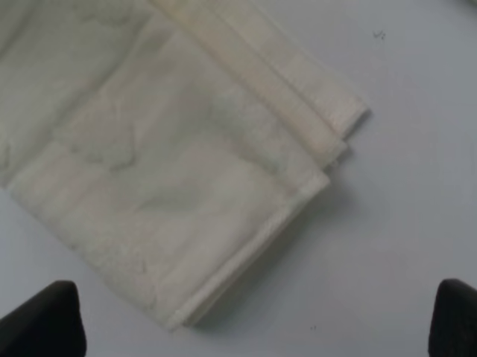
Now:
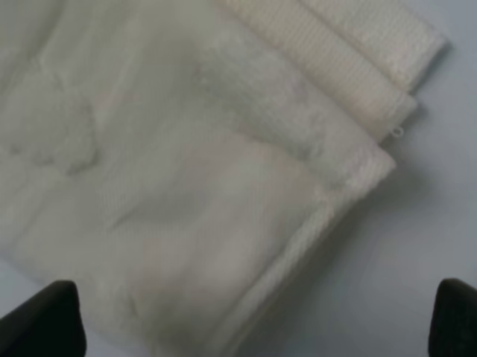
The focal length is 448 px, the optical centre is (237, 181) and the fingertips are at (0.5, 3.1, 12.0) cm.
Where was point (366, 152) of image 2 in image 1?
[313, 171]
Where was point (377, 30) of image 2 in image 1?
[325, 97]
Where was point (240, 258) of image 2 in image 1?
[224, 237]
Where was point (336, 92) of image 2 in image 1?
[297, 133]
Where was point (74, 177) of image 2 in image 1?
[115, 172]
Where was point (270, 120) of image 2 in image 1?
[254, 146]
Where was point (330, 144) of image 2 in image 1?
[291, 164]
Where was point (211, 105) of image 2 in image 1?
[216, 134]
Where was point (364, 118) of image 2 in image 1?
[313, 151]
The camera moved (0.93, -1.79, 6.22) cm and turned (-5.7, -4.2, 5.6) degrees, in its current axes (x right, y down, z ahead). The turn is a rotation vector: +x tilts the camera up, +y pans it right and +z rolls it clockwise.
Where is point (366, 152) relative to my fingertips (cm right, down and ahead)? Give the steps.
Same point in image 1: (313, 171)
Lens distortion: small
With the camera's turn undone = (313, 171) rotated by (5.7, 4.2, -5.6) degrees = (344, 117)
Disparity in y = 117 - 152 = -35 px
Pixels from centre = 117 - 181 = -64 px
Depth = (focal length * move down - pixels from centre * move ahead) / disparity = (448 * (-1.79) - (-64) * 6.22) / (-35) = (-801.92 - (-398.08)) / (-35) = -403.84 / (-35) = 11.5 cm
Right of the camera = (x - centre x) * depth / focal length = (366 - 237) * 11.5 / 448 = 3.3 cm
Down from the camera = (y - centre y) * depth / focal length = (152 - 181) * 11.5 / 448 = -0.7 cm
Offset = (right, down, depth) - fingertips = (3.3, -0.7, 11.5) - (0.5, 3.1, 12.0) = (2.8, -3.8, -0.5) cm
Between the fingers? no
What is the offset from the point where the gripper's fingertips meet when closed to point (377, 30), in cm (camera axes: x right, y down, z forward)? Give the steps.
Same point in image 1: (325, 97)
Lens distortion: small
With the camera's turn undone = (325, 97) rotated by (5.7, 4.2, -5.6) degrees = (351, 38)
Disparity in x = 351 - 377 = -26 px
Pixels from centre = 351 - 237 = 114 px
Depth = (focal length * move right - pixels from centre * move ahead) / disparity = (448 * 0.93 - 114 * 6.22) / (-26) = (416.64 - 709.08) / (-26) = -292.44 / (-26) = 11.2 cm
Right of the camera = (x - centre x) * depth / focal length = (377 - 237) * 11.2 / 448 = 3.5 cm
Down from the camera = (y - centre y) * depth / focal length = (30 - 181) * 11.2 / 448 = -3.8 cm
Offset = (right, down, depth) - fingertips = (3.5, -3.8, 11.2) - (0.5, 3.1, 12.0) = (3.0, -6.9, -0.8) cm
Between the fingers? no
